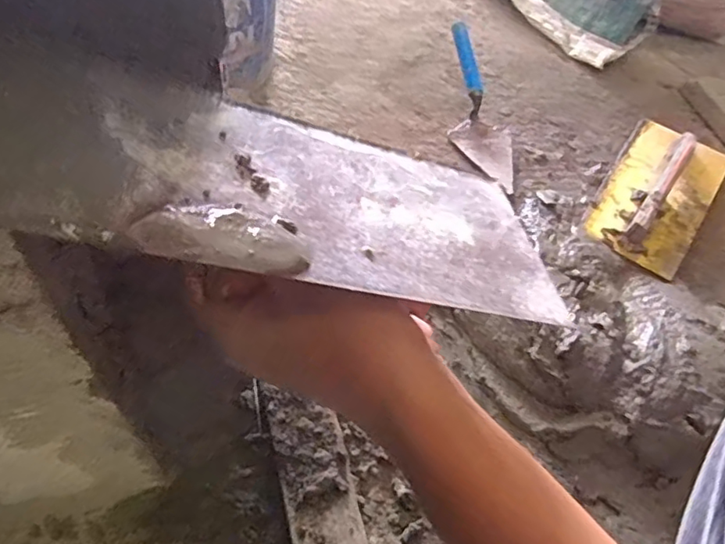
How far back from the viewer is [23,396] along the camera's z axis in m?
0.374

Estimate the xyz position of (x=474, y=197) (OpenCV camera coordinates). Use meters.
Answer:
(0.056, -0.037, 0.293)

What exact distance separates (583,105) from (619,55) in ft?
0.461

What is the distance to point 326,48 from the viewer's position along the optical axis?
1081mm

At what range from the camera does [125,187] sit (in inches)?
6.74

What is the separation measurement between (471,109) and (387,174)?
0.785 metres

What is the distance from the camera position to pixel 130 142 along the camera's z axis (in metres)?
0.190

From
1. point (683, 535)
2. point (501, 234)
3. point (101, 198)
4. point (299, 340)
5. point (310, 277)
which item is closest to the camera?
point (101, 198)

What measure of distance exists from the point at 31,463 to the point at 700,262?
2.911 feet

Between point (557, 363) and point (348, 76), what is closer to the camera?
point (557, 363)

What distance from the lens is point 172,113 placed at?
211 millimetres

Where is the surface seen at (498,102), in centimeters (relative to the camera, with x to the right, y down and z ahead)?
(24.0, -30.0, 103.4)

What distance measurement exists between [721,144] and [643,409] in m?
0.598

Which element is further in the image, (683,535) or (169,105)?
(683,535)

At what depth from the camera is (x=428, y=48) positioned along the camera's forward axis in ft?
3.651

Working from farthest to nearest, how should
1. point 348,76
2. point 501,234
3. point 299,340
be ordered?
point 348,76
point 501,234
point 299,340

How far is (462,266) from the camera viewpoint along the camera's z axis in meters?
0.247

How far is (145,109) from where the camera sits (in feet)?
0.672

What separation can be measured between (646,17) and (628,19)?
0.032m

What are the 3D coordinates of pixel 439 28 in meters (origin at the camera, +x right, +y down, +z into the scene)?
(0.151, -0.479, 1.149)

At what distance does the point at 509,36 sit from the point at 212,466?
98.1 centimetres

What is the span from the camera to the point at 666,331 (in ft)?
2.416

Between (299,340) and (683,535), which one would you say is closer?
(299,340)
